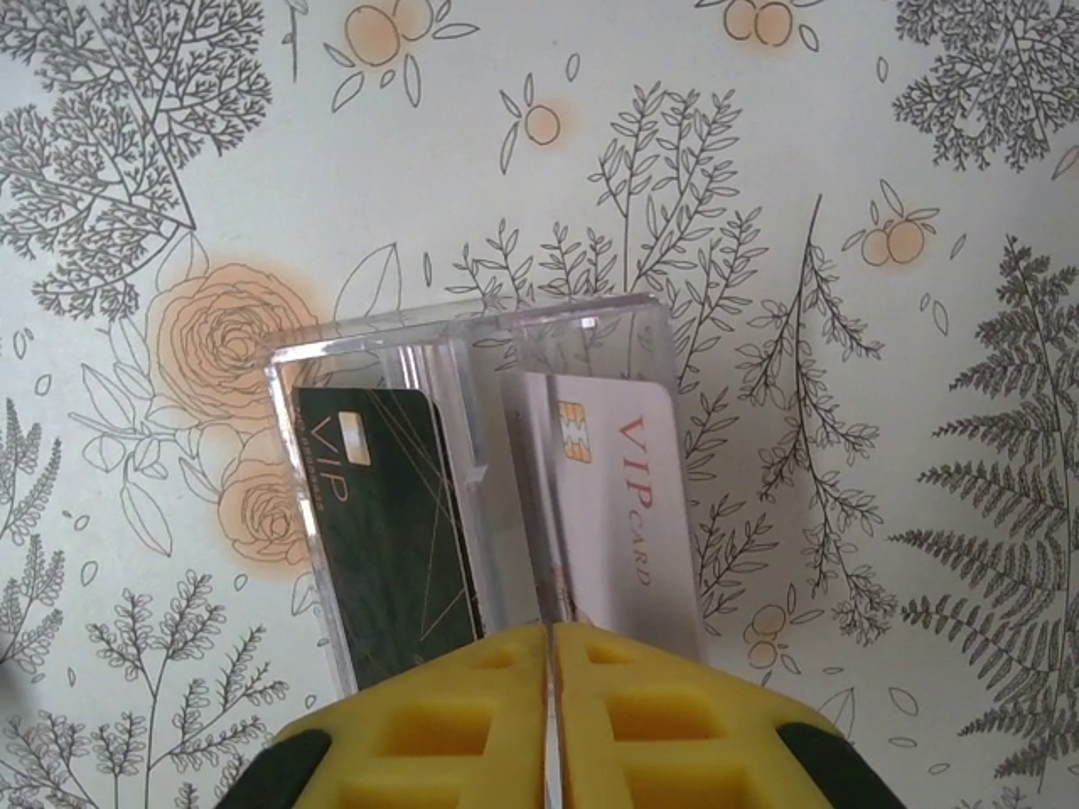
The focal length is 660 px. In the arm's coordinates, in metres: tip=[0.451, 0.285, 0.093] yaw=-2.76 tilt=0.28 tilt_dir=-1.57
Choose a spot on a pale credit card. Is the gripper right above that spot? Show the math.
Pale credit card: pixel (624, 508)
Spot straight below the gripper: (523, 525)
Gap right in the picture ≈ 0.015 m
Gap up in the picture ≈ 0.013 m
Picture right, in the arm's axes = (cos(yaw), sin(yaw)) = (cos(-2.76), sin(-2.76)) = (-0.928, -0.372)
Picture up, in the arm's axes = (-sin(yaw), cos(yaw)) = (0.372, -0.928)
Move = gap right * picture right + gap up * picture up = 0.015 * (-0.928, -0.372) + 0.013 * (0.372, -0.928) = (-0.009, -0.018) m
Target = tip + move = (0.451, 0.285) + (-0.009, -0.018) = (0.442, 0.267) m
Distance to move = sqrt((-0.009)^2 + (-0.018)^2) = 0.02012 m
Lined up (within 0.02 m)? 0.02012 >= 0.02, so no
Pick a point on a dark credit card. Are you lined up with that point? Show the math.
Dark credit card: pixel (390, 525)
Spot straight below the gripper: (523, 525)
Gap right in the picture ≈ -0.027 m
Gap up in the picture ≈ 0.004 m
Picture right, in the arm's axes = (cos(yaw), sin(yaw)) = (cos(-2.76), sin(-2.76)) = (-0.928, -0.372)
Picture up, in the arm's axes = (-sin(yaw), cos(yaw)) = (0.372, -0.928)
Move = gap right * picture right + gap up * picture up = -0.027 * (-0.928, -0.372) + 0.004 * (0.372, -0.928) = (0.027, 0.006) m
Target = tip + move = (0.451, 0.285) + (0.027, 0.006) = (0.478, 0.291) m
Distance to move = sqrt(0.027^2 + 0.006^2) = 0.028 m
Lined up (within 0.02 m)? 0.028 >= 0.02, so no
